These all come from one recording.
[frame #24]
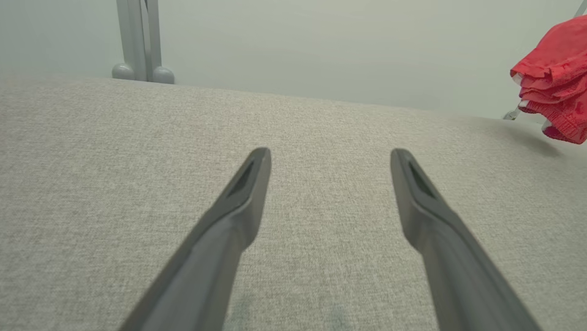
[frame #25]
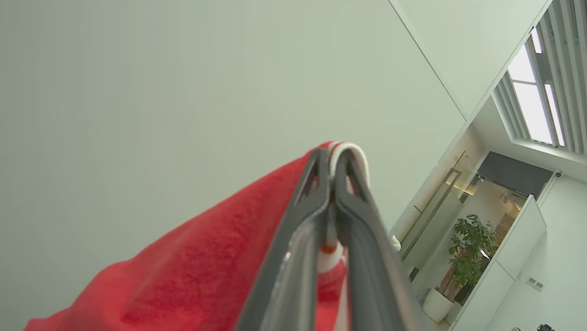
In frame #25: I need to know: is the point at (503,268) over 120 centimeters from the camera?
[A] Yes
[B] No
[A] Yes
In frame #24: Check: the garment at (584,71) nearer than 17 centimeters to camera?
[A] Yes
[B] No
[B] No
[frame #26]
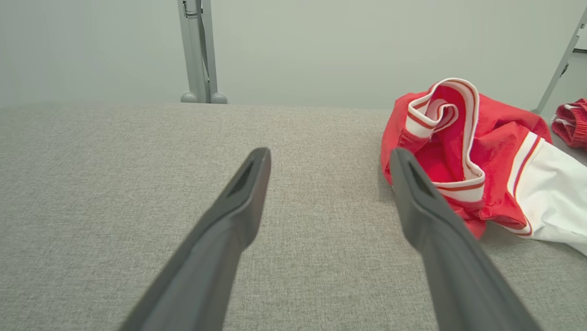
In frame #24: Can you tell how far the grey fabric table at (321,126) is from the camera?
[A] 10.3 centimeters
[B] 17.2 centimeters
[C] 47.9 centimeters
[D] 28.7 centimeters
[D] 28.7 centimeters
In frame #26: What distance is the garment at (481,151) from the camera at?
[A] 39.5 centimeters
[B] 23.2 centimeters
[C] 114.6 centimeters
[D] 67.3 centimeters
[B] 23.2 centimeters
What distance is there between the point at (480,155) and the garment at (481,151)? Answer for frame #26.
0.4 centimeters.
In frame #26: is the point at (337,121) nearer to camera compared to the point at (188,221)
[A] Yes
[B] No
[B] No
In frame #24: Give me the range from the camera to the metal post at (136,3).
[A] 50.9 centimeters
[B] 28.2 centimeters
[A] 50.9 centimeters
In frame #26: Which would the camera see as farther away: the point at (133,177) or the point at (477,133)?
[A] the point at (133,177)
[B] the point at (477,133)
[A] the point at (133,177)
